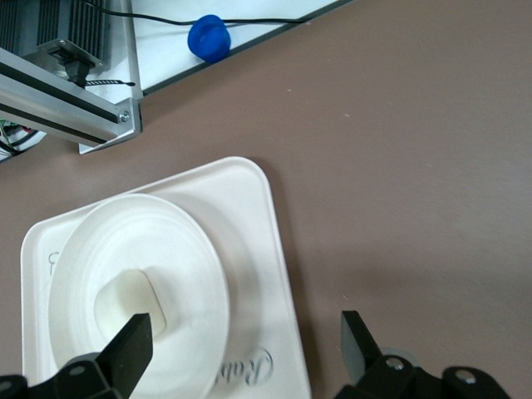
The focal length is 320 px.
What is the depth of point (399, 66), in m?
0.246
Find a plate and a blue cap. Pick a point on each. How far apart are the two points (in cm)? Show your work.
Plate: at (195, 253), depth: about 28.6 cm
Blue cap: at (208, 37), depth: about 30.4 cm
Offset across the image: about 20.2 cm
Depth offset = 30.4 - 28.6 = 1.8 cm
Total distance = sqrt(offset across the image^2 + depth offset^2) = sqrt(20.2^2 + 1.8^2) = 20.3 cm
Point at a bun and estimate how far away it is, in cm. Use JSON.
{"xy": [125, 301], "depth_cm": 25.9}
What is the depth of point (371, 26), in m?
0.259
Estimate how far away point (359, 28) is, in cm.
26.2
